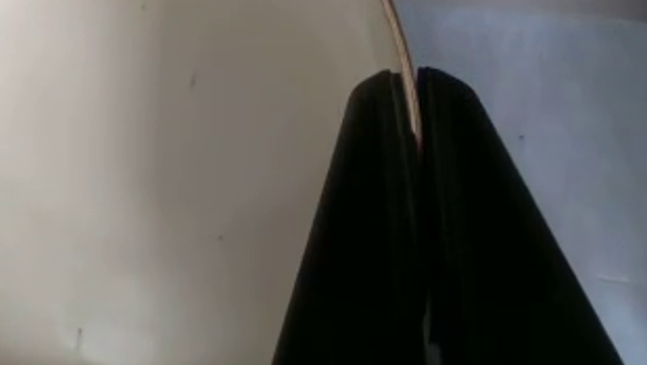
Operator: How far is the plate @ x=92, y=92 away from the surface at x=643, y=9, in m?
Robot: Straight-line distance, the plate @ x=92, y=92 to the surface at x=643, y=9: 0.479 m.
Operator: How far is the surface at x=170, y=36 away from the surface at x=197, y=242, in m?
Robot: Straight-line distance, the surface at x=170, y=36 to the surface at x=197, y=242: 0.051 m.
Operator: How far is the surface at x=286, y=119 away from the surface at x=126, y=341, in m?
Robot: Straight-line distance, the surface at x=286, y=119 to the surface at x=126, y=341: 0.070 m.
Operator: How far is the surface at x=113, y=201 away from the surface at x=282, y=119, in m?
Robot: Straight-line distance, the surface at x=113, y=201 to the surface at x=282, y=119: 0.051 m.
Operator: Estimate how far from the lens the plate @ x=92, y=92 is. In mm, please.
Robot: The depth of the plate @ x=92, y=92 is 175 mm.
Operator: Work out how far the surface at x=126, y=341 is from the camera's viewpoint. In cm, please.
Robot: The surface at x=126, y=341 has a depth from the camera of 17.8 cm.
